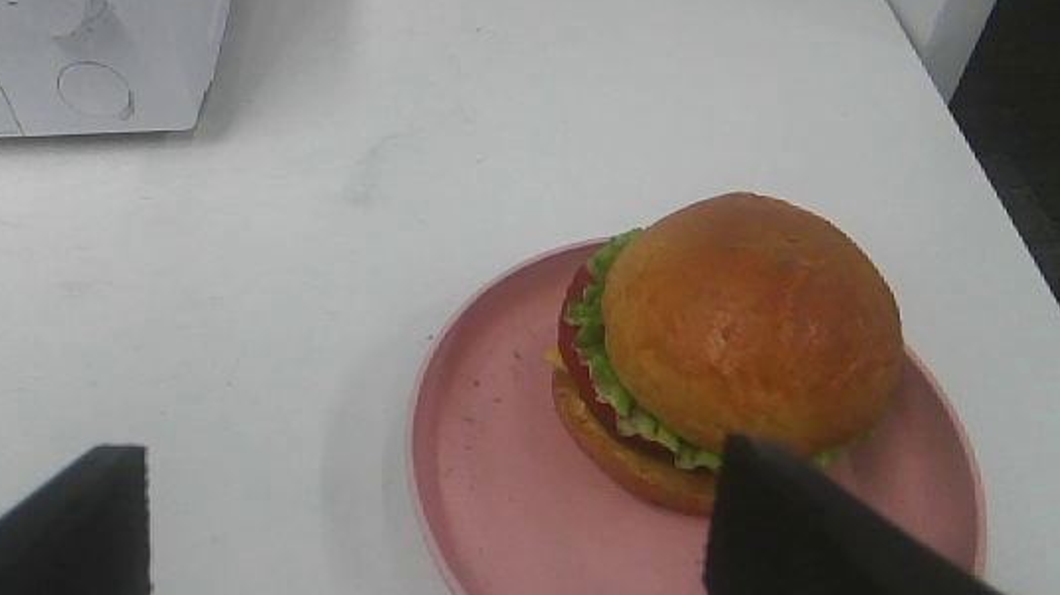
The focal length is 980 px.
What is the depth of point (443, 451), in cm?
40.0
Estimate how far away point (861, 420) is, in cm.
33.2
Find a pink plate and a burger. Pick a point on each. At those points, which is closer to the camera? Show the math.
Pink plate: at (529, 554), depth ≈ 37.1 cm
Burger: at (746, 325), depth ≈ 32.2 cm
Compare the depths: 32.2 < 37.1
Closer: burger
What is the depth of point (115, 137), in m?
0.547
